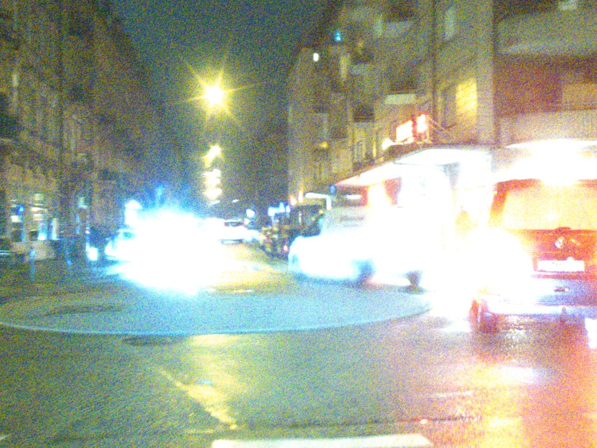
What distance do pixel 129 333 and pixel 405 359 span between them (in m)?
3.87

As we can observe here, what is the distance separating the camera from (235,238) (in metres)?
66.4

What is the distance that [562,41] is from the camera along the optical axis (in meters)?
21.5

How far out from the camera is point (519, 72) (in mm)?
22854

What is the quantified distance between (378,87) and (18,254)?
18.7 m

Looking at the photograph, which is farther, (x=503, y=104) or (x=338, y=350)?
(x=503, y=104)

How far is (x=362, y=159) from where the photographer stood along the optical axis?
4239 cm

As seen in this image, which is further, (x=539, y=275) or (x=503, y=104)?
(x=503, y=104)

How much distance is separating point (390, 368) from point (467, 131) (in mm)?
17165

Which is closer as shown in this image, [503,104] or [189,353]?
[189,353]

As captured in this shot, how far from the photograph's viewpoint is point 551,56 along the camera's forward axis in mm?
22835

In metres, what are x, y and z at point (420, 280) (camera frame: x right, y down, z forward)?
(2.80, 1.24, 17.18)

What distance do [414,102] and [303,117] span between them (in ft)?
133

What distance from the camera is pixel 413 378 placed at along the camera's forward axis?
7.32 metres

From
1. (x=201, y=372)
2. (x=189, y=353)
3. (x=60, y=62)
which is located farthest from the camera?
(x=60, y=62)

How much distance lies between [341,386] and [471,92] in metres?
17.9

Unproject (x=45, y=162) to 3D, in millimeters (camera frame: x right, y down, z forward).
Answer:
(-11791, -2715, 34801)

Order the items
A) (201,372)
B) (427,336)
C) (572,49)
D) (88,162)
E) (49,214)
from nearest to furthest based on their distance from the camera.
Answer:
(201,372) < (427,336) < (572,49) < (49,214) < (88,162)

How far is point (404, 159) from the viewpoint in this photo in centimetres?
2640

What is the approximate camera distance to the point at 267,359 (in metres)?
8.12

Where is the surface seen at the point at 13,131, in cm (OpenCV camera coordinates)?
(-1056, -328, 2771)

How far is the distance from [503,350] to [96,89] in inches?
1796

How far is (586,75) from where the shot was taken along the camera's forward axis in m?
23.2
